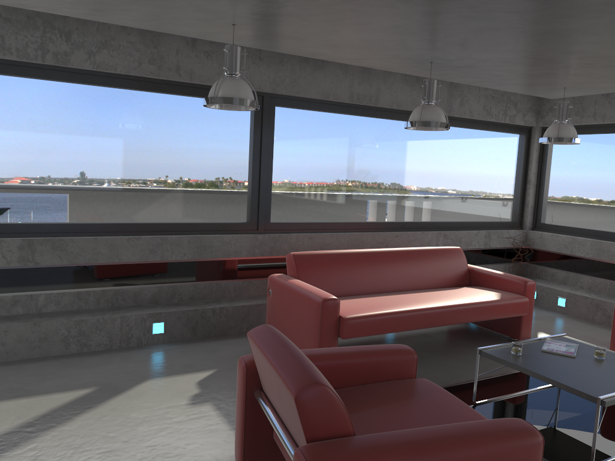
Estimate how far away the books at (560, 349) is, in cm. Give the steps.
Edge pixels: (543, 344), (577, 350)
Actual size ≈ 25.9 cm
Size in the image = √((577 - 543)² + (350 - 344)²) = 35 px
Focal length ≈ 530 px
Depth = focal length · actual size / size in the image = 530 · 25.9 / 35 = 392.2 cm
